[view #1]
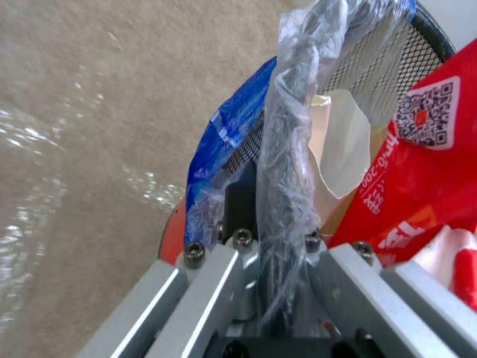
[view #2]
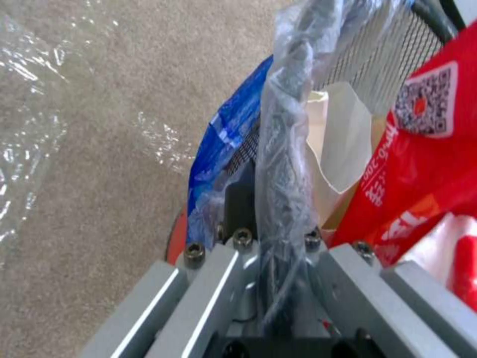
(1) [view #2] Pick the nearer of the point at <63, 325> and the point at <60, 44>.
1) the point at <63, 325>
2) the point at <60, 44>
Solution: 1
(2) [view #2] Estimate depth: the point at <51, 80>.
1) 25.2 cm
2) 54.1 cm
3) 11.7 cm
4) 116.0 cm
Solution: 1
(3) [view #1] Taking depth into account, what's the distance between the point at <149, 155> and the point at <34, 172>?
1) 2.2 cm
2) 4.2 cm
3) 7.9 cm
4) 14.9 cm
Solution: 4
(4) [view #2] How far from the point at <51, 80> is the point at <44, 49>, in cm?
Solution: 2.6 cm
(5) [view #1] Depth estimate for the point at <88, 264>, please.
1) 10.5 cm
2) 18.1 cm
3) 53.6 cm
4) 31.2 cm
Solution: 4
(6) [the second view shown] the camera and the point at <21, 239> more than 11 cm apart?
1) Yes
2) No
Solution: 1
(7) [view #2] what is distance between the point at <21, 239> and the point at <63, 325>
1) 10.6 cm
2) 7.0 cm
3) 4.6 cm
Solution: 2
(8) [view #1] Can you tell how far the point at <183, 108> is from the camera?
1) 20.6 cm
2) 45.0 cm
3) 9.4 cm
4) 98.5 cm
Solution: 2
